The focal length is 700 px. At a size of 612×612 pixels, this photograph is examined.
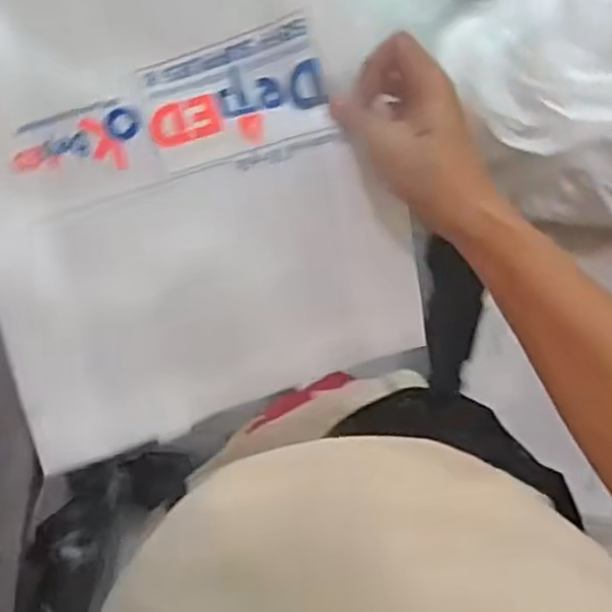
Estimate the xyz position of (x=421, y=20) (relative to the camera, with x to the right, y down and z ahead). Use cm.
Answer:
(22.5, -57.1, 140.7)

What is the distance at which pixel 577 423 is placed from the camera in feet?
1.429

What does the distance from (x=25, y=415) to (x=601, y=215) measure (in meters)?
0.669

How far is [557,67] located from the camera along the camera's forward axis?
784mm

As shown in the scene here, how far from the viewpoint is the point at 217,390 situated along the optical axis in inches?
20.60

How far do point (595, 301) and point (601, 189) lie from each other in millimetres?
465

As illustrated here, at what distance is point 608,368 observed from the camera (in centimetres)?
41.0

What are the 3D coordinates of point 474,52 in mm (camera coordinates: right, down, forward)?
(203, -311, 871)

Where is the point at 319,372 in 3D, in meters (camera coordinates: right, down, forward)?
(0.008, 0.048, 0.529)

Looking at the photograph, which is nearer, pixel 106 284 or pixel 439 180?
pixel 439 180

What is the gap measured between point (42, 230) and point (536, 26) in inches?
22.52

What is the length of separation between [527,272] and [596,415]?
0.291 feet

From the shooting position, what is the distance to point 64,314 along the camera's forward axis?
486 millimetres

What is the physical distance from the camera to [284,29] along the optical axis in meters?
0.489

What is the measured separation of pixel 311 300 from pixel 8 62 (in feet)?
0.929

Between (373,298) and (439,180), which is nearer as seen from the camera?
(439,180)

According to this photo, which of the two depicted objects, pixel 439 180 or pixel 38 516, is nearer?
pixel 439 180

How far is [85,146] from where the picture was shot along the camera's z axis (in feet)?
1.561

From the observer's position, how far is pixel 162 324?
1.666 feet

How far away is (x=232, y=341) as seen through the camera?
1.702 ft

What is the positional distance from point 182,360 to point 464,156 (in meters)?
0.242
